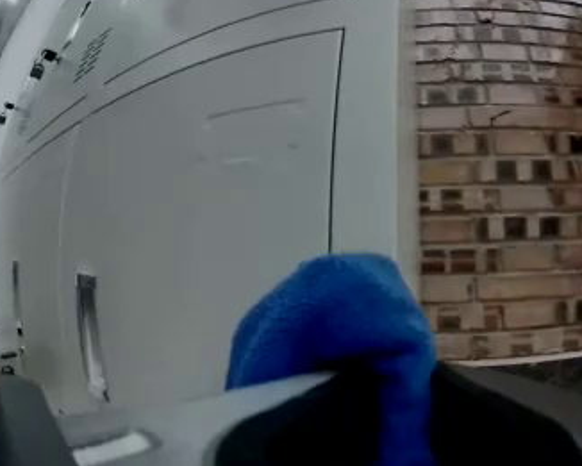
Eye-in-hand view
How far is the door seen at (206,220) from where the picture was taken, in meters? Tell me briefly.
I'd estimate 0.167 m.
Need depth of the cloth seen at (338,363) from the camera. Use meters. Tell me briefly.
Estimated at 0.091 m.
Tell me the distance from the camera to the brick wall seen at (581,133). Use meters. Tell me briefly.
Approximately 0.333 m.
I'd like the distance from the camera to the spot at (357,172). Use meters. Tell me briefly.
Estimated at 0.125 m.
